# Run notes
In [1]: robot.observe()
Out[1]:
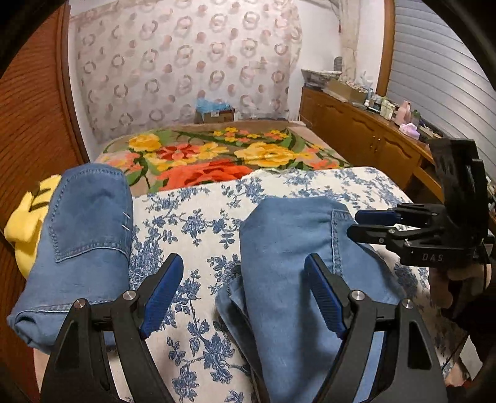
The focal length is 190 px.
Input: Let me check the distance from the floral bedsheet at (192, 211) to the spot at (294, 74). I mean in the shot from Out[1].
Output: Around 2043 mm
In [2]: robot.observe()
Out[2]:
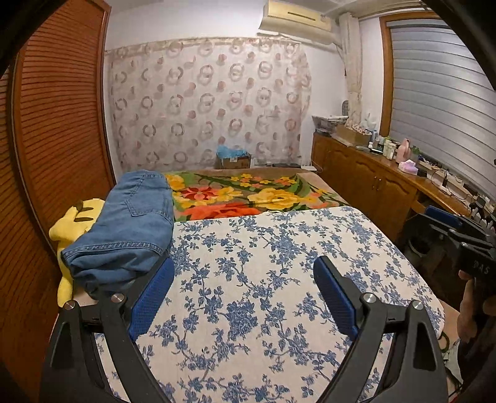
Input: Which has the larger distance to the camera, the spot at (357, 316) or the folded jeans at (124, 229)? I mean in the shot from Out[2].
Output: The folded jeans at (124, 229)
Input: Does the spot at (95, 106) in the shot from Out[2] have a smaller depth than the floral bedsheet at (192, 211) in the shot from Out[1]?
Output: No
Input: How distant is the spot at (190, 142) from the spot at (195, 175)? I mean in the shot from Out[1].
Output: Around 354 mm
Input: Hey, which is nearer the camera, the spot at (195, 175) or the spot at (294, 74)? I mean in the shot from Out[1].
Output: The spot at (195, 175)
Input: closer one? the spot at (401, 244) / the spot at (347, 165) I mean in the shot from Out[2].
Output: The spot at (401, 244)
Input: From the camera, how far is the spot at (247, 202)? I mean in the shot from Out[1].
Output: Around 282 mm
